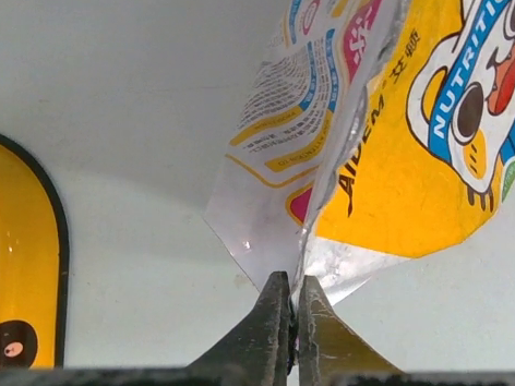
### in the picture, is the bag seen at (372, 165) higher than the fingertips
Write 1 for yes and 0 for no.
1.

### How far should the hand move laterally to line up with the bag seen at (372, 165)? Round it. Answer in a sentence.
Taken left-right from the claw, the bag seen at (372, 165) is located 1 in right.

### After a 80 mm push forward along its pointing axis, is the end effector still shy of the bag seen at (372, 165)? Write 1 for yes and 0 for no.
0

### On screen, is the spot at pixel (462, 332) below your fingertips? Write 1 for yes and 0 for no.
1.

